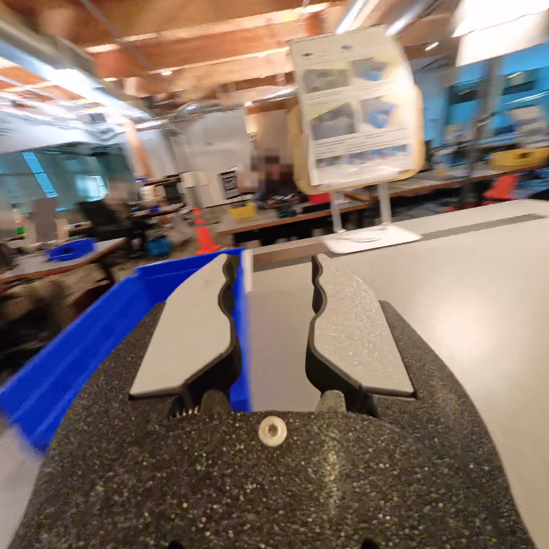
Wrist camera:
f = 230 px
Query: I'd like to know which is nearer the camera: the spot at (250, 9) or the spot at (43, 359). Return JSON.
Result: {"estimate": "spot at (43, 359)"}
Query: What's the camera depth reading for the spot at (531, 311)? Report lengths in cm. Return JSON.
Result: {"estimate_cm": 31.8}
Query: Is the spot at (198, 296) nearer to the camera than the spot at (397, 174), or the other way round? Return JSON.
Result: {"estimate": "spot at (198, 296)"}
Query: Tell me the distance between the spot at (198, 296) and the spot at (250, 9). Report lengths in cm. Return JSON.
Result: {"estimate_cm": 505.0}
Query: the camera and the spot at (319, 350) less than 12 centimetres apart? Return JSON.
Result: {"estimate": true}
